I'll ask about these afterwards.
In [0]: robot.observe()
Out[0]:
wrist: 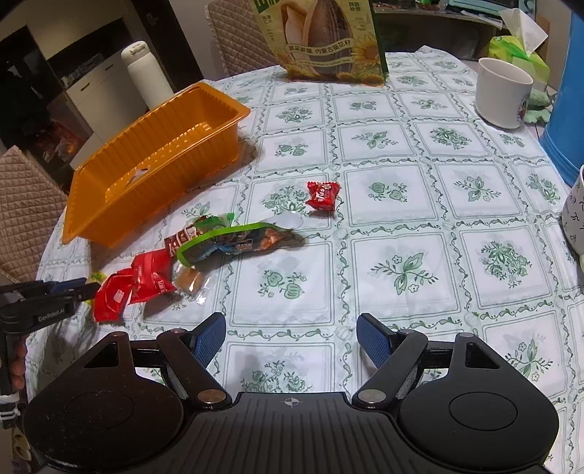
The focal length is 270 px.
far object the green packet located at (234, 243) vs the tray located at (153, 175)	tray
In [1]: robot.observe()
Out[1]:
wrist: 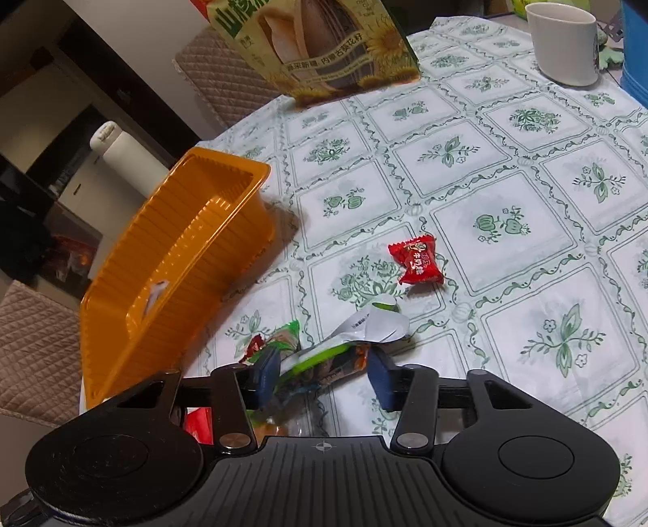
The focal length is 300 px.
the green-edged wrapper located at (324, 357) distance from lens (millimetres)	160
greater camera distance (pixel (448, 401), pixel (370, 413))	pixel (370, 413)
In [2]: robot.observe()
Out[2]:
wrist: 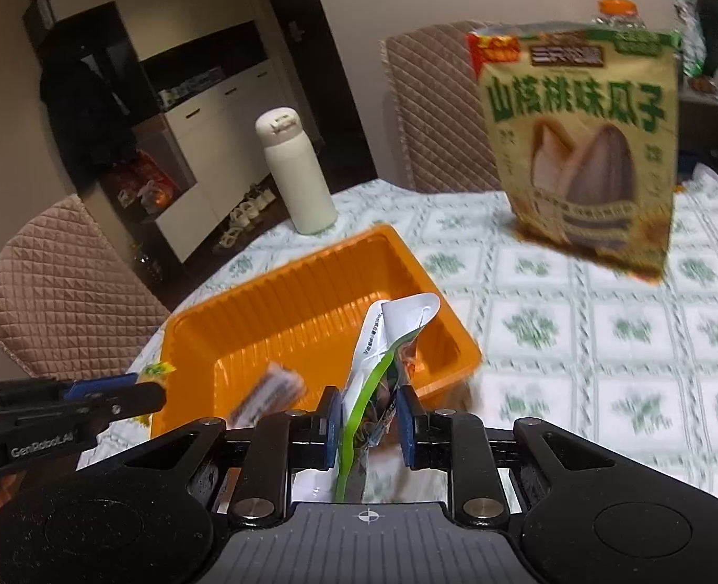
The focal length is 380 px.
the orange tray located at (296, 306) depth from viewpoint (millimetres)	419
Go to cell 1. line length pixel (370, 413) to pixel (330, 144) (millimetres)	265
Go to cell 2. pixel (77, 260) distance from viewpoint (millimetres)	794
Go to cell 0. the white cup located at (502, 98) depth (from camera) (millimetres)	227
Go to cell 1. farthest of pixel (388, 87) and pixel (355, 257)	pixel (388, 87)
